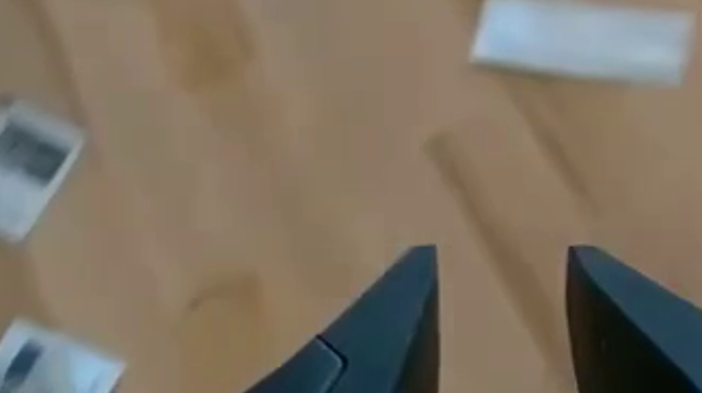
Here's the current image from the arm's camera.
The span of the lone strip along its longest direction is 9.2 cm.
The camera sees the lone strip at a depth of 30.6 cm.
